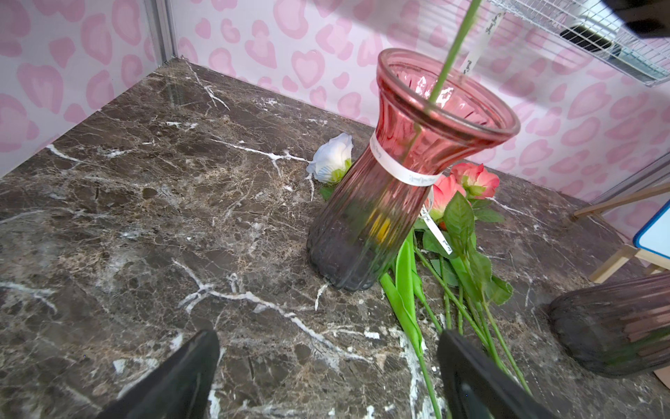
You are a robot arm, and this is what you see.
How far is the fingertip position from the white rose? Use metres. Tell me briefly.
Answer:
It's 0.264 m.
